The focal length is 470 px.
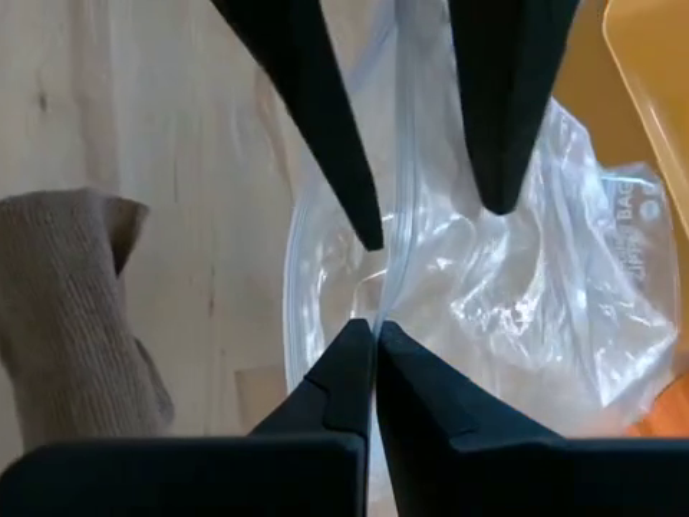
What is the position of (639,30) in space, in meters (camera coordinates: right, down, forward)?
(0.234, -0.181, 0.374)

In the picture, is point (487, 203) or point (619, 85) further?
point (619, 85)

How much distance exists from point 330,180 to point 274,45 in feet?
0.083

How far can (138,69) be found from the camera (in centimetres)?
24.3

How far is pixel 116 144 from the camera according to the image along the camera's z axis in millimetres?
225

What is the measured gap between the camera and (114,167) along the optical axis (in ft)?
0.724

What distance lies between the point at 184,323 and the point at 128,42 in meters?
0.157

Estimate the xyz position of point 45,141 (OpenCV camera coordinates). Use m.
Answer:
(-0.140, -0.055, 0.212)

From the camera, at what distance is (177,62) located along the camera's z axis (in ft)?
0.831

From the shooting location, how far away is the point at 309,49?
75 mm

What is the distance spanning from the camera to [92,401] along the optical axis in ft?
0.489

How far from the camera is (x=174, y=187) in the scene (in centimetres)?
22.9

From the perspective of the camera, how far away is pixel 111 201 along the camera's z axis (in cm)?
18.2

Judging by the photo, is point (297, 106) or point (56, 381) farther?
point (56, 381)

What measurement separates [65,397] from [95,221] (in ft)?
0.207

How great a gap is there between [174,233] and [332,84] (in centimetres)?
16.4

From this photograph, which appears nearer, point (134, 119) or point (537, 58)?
point (537, 58)

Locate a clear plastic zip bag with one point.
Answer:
(510, 273)
